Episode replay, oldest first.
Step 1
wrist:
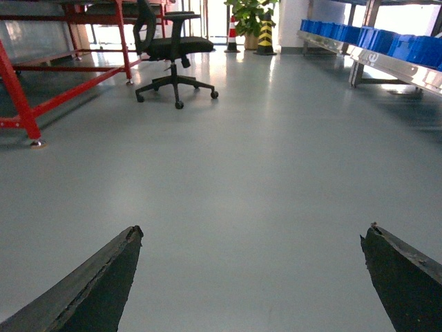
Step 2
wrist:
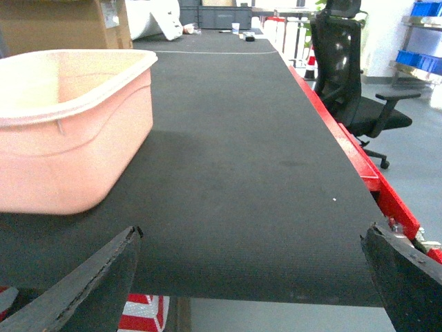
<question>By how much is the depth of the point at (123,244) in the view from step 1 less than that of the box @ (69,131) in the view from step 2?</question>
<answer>18.1cm</answer>
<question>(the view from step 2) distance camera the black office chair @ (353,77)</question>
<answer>149.6cm</answer>
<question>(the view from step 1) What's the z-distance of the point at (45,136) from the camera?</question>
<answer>162.9cm</answer>
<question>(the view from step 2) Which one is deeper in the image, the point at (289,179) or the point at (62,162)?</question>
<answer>The point at (289,179)</answer>
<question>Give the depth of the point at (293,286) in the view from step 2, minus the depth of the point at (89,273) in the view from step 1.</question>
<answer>21.0cm</answer>
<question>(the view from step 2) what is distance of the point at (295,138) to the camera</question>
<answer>54.9cm</answer>
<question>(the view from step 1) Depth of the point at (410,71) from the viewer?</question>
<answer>159.3cm</answer>
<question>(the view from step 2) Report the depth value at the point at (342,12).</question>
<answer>139.6cm</answer>
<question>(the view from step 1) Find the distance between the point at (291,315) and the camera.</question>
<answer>69.3cm</answer>
